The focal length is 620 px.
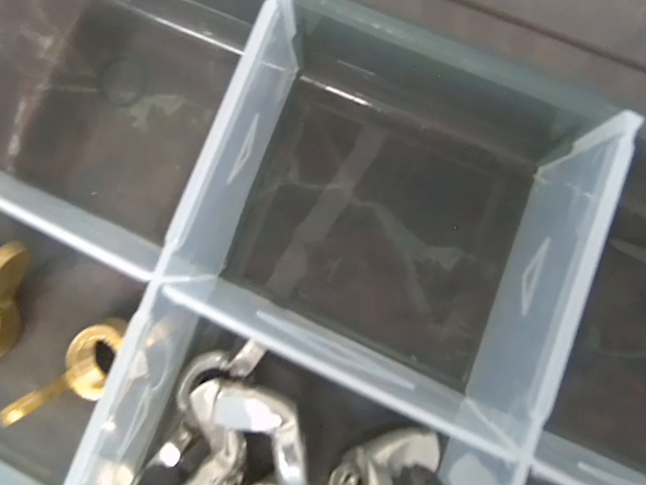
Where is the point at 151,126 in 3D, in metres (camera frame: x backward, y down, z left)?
(-0.179, -0.032, 0.051)

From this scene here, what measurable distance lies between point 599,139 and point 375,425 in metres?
0.088

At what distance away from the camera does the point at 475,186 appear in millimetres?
176

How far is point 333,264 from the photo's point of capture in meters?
0.176

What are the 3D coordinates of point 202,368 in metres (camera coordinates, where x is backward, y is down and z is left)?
(-0.168, 0.030, 0.032)

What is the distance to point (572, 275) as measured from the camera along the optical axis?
0.398 ft

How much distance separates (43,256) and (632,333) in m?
0.162

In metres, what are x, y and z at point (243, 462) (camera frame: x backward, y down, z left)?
(-0.160, 0.048, 0.020)

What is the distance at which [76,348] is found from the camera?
16.4cm

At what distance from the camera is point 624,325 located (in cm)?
17.4

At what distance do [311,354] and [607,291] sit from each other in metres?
0.094

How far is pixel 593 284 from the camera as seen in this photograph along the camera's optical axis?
174mm

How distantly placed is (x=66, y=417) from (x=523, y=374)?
119 millimetres

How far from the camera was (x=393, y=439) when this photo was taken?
166 mm

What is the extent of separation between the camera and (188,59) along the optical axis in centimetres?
17.9

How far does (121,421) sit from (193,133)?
0.260ft

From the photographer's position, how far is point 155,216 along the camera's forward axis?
0.584 feet

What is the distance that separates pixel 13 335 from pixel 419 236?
0.377 feet
